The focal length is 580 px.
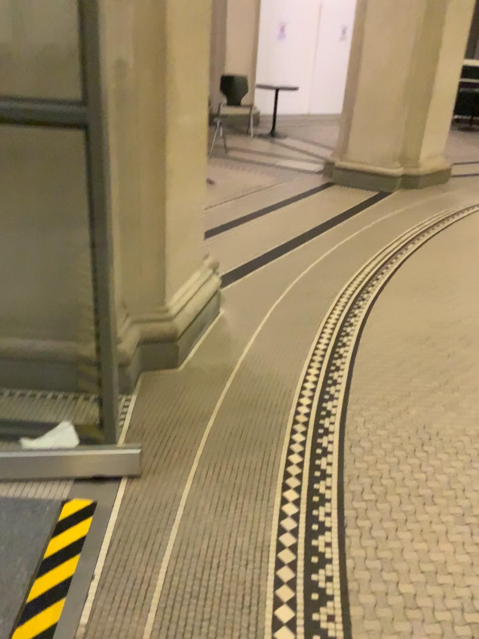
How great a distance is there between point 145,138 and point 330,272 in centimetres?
186

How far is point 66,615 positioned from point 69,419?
2.73ft

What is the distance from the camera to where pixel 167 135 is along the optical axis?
2362mm

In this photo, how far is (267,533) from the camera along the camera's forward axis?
1780 mm

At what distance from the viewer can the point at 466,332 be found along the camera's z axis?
309 cm

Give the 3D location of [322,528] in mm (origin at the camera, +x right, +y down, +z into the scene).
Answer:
(257, 647, 1814)

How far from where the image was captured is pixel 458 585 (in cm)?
165

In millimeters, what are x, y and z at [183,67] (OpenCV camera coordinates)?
(-229, -1026, 2328)

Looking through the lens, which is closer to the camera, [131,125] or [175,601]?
[175,601]

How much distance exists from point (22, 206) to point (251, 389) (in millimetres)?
1176

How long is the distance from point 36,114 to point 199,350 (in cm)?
140

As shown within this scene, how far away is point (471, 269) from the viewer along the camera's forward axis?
3945 mm

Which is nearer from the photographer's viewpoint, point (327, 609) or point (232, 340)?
point (327, 609)

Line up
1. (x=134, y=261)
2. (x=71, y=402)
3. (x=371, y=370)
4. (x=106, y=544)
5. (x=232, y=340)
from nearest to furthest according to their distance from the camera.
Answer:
(x=106, y=544) → (x=71, y=402) → (x=134, y=261) → (x=371, y=370) → (x=232, y=340)

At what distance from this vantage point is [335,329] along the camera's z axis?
10.0 feet

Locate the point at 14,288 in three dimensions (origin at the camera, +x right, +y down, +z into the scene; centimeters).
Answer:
(-90, -12, 230)

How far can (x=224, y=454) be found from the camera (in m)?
2.09

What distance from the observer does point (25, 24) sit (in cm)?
188

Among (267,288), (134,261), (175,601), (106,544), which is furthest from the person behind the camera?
(267,288)

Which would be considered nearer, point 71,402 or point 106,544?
point 106,544

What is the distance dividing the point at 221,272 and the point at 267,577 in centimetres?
228

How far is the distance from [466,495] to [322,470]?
1.60ft

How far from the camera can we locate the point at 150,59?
2160mm
